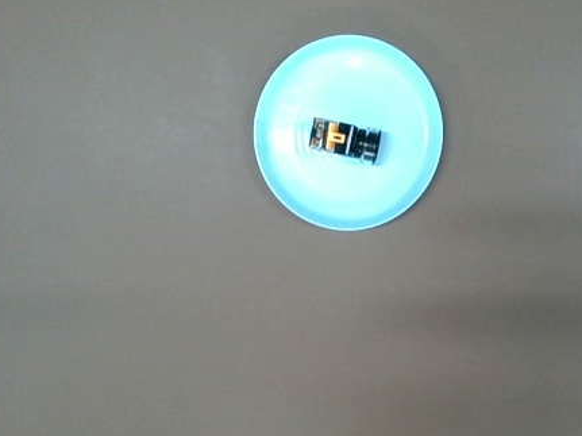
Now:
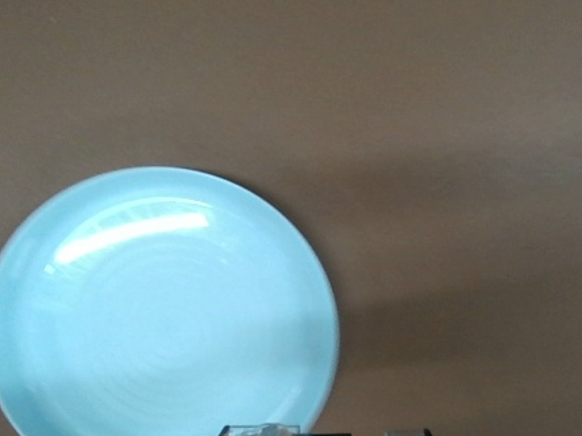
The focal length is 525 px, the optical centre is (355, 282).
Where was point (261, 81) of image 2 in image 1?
out of view
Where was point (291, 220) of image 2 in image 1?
[427, 81]
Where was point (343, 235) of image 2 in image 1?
[456, 95]
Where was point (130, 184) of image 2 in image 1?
[344, 44]
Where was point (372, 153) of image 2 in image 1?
[483, 47]
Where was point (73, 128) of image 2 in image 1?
[318, 10]
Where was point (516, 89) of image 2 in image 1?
out of view
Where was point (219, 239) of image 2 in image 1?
[385, 84]
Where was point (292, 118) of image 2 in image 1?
[439, 19]
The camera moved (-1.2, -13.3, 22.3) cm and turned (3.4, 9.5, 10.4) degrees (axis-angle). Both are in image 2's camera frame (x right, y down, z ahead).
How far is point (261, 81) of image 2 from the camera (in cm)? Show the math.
Same point in image 1: out of view, so can't triangulate
Depth ≈ 28.9 cm
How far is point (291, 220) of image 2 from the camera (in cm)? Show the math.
Same point in image 1: (427, 81)
Lens distortion: small
With the camera's turn undone = (427, 81) rotated by (-3.4, -9.5, -10.4) degrees = (306, 115)
Disparity in y = 115 - 220 = -105 px
Pixels from centre = 115 - 282 = -167 px
Depth = (focal length * move down - pixels from centre * move ahead) / disparity = (525 * (-13.3) - (-167) * 22.3) / (-105) = (-6982.5 - (-3724.1)) / (-105) = -3258.4 / (-105) = 31.0 cm
